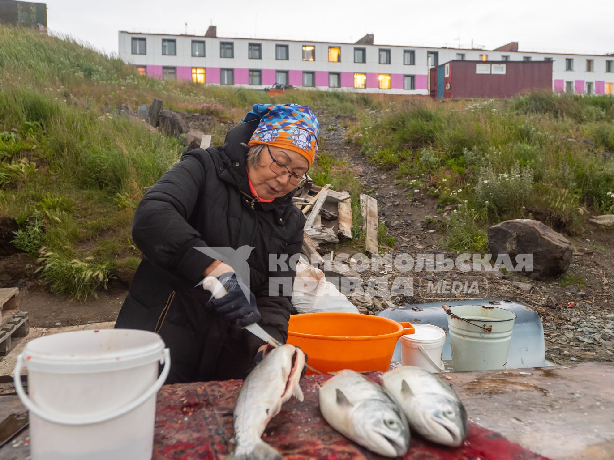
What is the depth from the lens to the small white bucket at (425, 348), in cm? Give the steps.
Edges: (430, 324), (430, 372)
Real size across the view ≈ 29.9 cm
Size in the image = 372 − 324 = 48 px
Focal length ≈ 510 px
Depth = focal length × real size ÷ size in the image = 510 × 29.9 ÷ 48 = 317.7 cm
